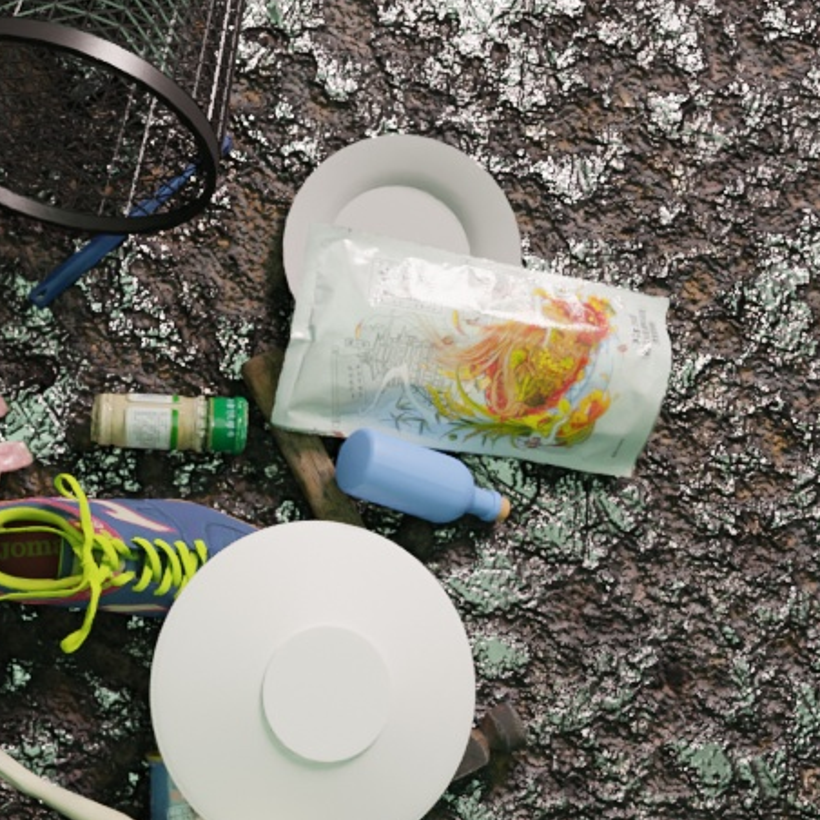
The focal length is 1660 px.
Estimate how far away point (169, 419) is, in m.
1.159
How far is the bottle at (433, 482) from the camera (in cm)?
117.0
